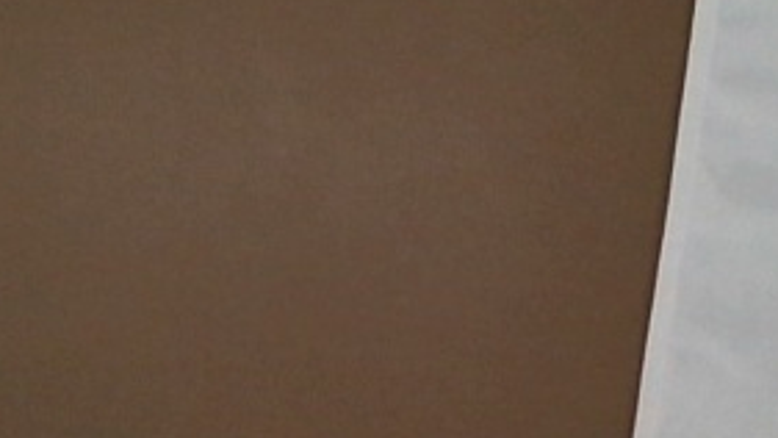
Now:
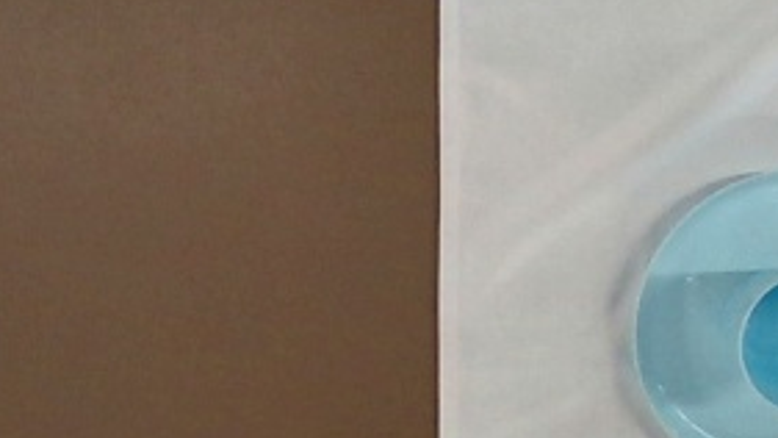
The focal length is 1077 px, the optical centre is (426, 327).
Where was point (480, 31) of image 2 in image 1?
[701, 291]
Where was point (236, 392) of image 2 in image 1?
out of view
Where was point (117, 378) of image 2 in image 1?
out of view
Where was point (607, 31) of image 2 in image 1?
out of view
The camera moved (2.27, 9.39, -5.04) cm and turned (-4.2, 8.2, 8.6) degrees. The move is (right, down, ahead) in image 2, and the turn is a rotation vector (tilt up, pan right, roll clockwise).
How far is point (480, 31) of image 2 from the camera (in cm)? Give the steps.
Same point in image 1: (701, 291)
Lens distortion: small
With the camera's turn undone = (701, 291) rotated by (4.2, -8.2, -8.6) degrees = (529, 185)
Parallax in y = 185 - 31 = 154 px
Pixels from centre = 185 - 327 = -142 px
Depth = (focal length * move down - pixels from centre * move ahead) / parallax = (1077 * 9.39 - (-142) * (-5.04)) / 154 = (10113.03 - 715.68) / 154 = 9397.35 / 154 = 61.0 cm
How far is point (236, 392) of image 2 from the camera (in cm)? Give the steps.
Same point in image 1: out of view, so can't triangulate
Depth by eye ~ 64.4 cm
